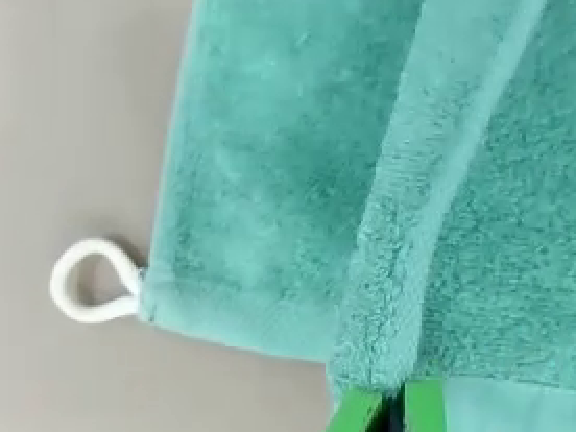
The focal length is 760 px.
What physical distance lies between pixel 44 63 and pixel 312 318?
11.6 cm

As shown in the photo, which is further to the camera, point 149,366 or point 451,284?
point 149,366

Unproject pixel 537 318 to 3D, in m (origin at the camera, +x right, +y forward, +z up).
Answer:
(0.071, 0.207, -0.029)

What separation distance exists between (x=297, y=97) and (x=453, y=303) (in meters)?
0.074

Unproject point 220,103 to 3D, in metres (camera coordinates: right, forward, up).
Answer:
(-0.020, 0.221, 0.033)

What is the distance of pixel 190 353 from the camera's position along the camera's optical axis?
9.30 inches

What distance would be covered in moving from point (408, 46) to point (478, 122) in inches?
1.28

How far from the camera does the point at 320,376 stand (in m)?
0.229

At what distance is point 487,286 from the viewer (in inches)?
8.19

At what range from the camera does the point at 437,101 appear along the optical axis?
0.627 feet

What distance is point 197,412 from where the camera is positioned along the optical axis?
0.784ft

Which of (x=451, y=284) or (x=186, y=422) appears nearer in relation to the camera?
(x=451, y=284)

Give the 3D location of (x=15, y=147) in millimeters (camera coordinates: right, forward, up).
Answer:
(-89, 237, 22)

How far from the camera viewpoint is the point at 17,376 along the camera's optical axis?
0.249 m

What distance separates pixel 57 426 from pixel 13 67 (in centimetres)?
12.1

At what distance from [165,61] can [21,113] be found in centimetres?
5.2

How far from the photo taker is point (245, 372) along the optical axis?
0.768 ft

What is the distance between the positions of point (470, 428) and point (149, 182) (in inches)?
4.82

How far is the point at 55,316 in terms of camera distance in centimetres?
24.3

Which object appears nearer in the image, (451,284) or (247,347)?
(451,284)

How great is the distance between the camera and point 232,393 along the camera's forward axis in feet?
0.774
